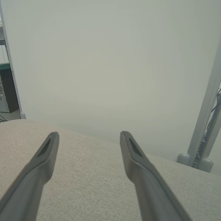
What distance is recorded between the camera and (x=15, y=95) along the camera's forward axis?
1.650 m

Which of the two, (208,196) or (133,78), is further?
(133,78)

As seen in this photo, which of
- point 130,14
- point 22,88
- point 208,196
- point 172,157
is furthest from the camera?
point 22,88

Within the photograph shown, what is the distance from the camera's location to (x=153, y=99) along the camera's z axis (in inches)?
23.85

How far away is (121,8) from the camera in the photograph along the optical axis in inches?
22.08

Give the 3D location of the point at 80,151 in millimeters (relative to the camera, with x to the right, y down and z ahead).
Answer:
(-75, 101, 361)

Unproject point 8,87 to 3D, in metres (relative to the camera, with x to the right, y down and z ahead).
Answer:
(-1.091, -0.249, 1.493)

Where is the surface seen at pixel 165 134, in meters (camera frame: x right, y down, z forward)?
(0.213, 0.096, 0.626)

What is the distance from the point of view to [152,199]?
6.5 centimetres

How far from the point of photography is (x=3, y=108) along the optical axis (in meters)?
1.461

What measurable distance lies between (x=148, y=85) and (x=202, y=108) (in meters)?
0.193

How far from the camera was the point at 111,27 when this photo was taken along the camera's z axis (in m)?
0.591

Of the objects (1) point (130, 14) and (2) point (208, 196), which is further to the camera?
(1) point (130, 14)

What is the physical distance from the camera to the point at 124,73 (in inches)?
24.44

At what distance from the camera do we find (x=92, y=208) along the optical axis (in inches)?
8.54

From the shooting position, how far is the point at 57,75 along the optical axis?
75.5 cm

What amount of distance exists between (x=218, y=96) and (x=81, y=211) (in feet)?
1.758

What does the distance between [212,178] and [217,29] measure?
1.348ft

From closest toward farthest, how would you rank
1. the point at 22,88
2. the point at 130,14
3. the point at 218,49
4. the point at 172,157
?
the point at 218,49 → the point at 130,14 → the point at 172,157 → the point at 22,88

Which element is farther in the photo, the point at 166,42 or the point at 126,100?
the point at 126,100

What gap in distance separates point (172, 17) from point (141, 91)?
0.803ft

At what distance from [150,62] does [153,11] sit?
0.508 feet

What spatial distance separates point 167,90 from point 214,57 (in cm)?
15.9
